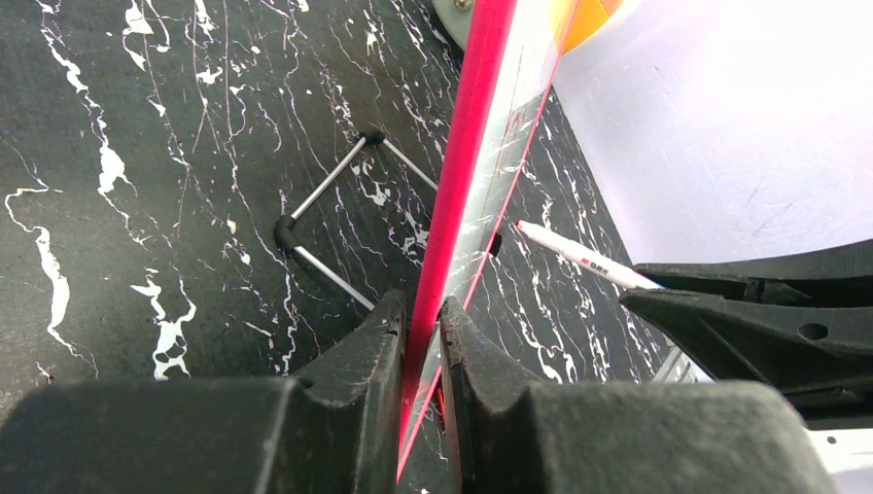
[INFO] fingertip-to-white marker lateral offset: Right 8 cm.
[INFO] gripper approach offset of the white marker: 7 cm.
